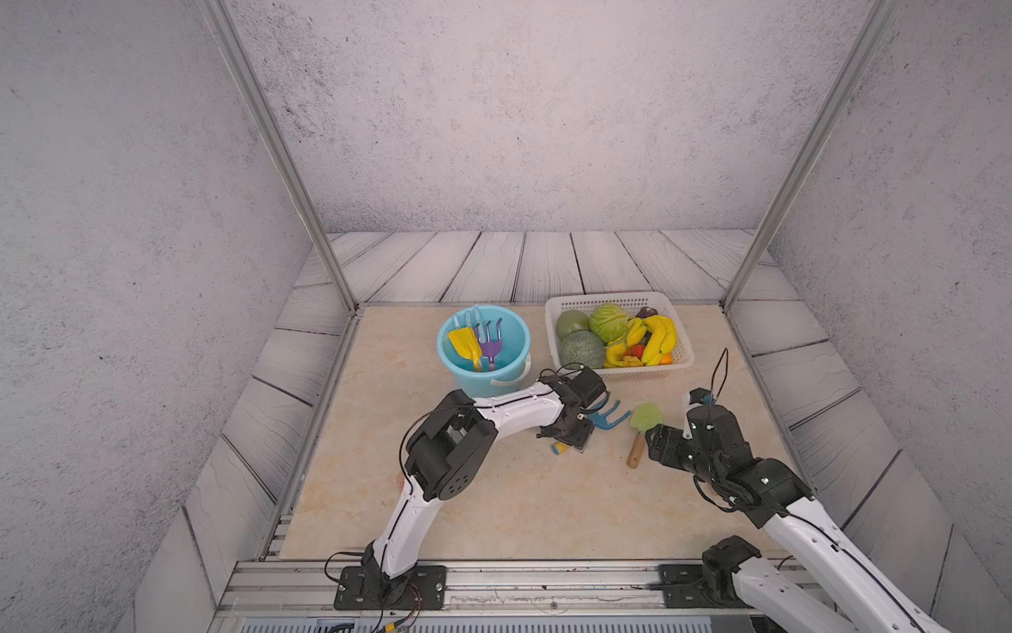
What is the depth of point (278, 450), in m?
0.904
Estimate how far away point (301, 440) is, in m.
0.995
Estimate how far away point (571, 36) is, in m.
0.758
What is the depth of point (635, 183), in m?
0.974
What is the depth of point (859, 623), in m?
0.440
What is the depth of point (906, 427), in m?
0.699
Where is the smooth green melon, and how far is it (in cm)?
(571, 319), 109.2 cm
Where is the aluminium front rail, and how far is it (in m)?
(244, 586), 0.769 m
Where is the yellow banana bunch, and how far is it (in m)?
(662, 339), 0.988 m
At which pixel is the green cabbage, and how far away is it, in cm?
(609, 321), 100.7 cm
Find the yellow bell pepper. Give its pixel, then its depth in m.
(615, 352), 1.047 m
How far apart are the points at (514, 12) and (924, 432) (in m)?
1.026
